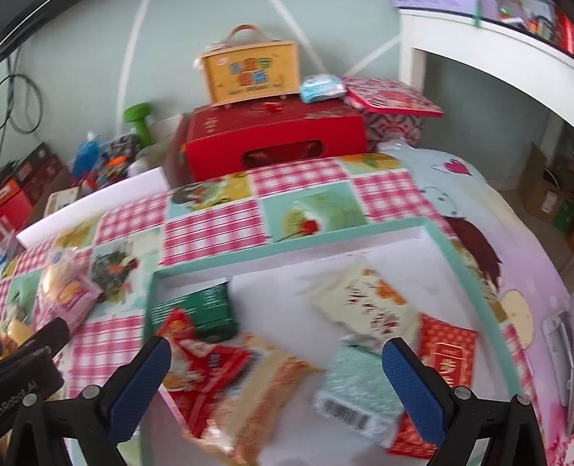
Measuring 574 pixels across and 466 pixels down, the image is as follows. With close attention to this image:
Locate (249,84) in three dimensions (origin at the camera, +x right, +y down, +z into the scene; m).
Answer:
(-0.077, -0.333, 0.491)

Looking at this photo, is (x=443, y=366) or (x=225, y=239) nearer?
(x=443, y=366)

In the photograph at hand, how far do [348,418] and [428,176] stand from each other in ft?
1.133

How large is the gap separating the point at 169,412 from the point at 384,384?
171mm

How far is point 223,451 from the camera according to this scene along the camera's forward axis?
113 mm

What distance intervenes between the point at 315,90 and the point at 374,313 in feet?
1.558

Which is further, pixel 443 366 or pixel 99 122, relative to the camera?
pixel 99 122

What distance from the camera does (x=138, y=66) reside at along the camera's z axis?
0.455 m

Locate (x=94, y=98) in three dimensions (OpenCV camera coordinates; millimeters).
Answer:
(-493, -381, 461)

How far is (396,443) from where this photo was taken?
0.397 ft

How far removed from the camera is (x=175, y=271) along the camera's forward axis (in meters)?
0.233

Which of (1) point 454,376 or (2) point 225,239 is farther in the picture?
(2) point 225,239

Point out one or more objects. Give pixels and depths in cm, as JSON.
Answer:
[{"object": "smooth teal-rimmed cardboard tray", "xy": [295, 241], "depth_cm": 23.9}]

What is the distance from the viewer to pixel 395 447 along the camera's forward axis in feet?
0.392

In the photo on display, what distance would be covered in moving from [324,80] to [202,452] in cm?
63.7

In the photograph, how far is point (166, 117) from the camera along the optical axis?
57.3 cm

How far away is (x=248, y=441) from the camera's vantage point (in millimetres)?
115

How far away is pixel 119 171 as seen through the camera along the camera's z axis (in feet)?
1.591
